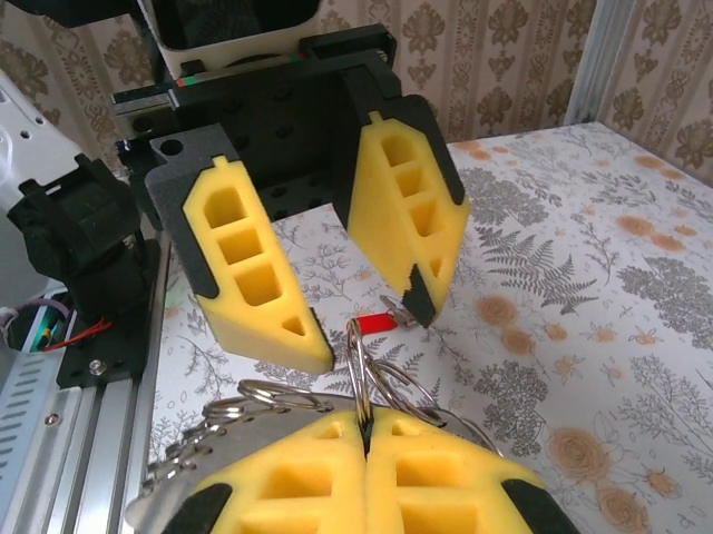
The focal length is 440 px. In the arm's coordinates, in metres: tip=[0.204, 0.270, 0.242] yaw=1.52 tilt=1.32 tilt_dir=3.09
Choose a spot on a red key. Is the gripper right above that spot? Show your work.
Red key: at (373, 324)
Spot straight below the gripper: below the image
Gap right in the image ≈ 0.010 m
Gap up in the image ≈ 0.236 m
Image right, in the arm's axes = (cos(yaw), sin(yaw)) = (cos(1.52), sin(1.52)) = (0.051, 0.999)
Image up, in the arm's axes = (-sin(yaw), cos(yaw)) = (-0.999, 0.051)
Move = gap right · image right + gap up · image up = 0.010 · (0.051, 0.999) + 0.236 · (-0.999, 0.051) = (-0.235, 0.022) m
New position = tip + move = (0.204, 0.270) + (-0.235, 0.022) = (-0.031, 0.292) m
Length of the move = √((-0.235)² + 0.022²) = 0.236 m
Lined up (within 0.02 m)? 0.236 ≥ 0.02, so no
